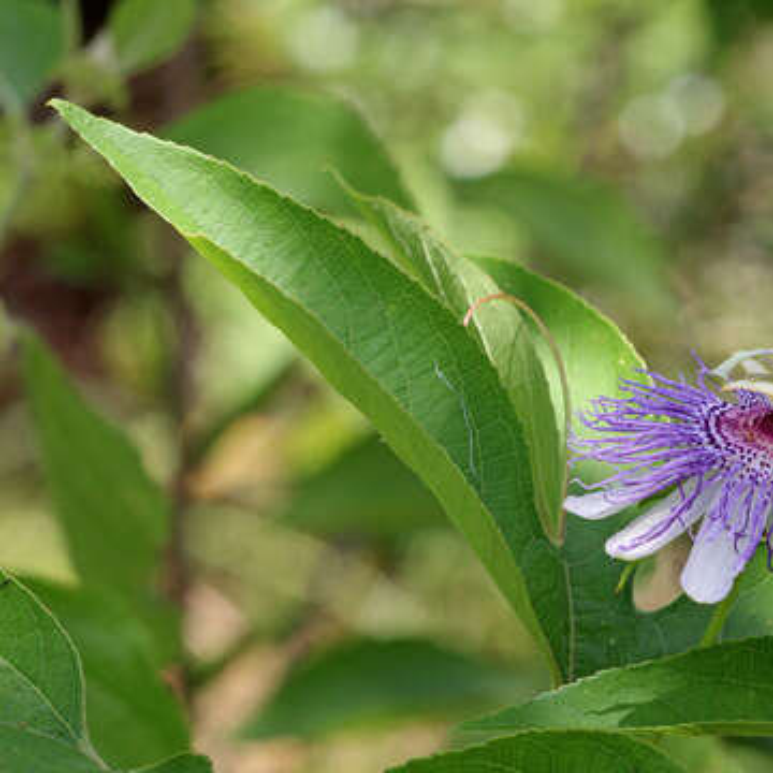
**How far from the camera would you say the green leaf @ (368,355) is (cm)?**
32.2 cm

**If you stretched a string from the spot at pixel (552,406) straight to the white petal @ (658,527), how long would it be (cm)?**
3.0 cm

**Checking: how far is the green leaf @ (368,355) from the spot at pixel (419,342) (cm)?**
1.0 cm

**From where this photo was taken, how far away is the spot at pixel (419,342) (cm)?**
32.8 cm

